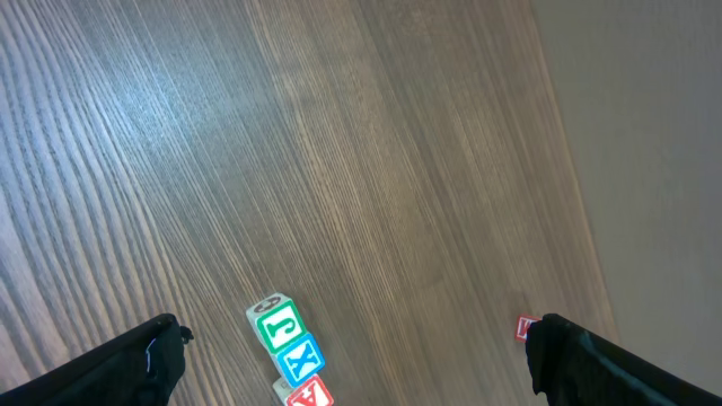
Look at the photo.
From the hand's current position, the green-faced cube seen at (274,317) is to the left.
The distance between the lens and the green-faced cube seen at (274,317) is 258 millimetres.
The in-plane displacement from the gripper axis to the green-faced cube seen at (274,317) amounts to 61 millimetres to the left and 113 millimetres down.
